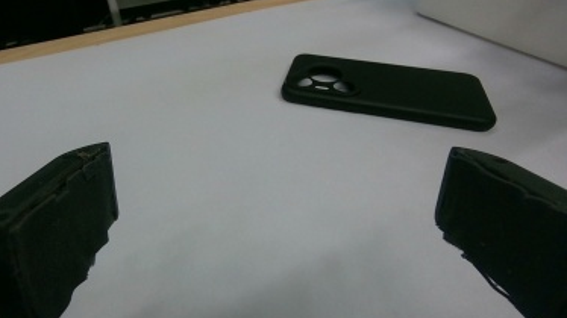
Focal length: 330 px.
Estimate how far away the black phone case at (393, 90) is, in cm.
26.0
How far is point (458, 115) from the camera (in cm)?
24.5
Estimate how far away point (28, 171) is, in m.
0.221
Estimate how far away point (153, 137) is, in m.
0.247
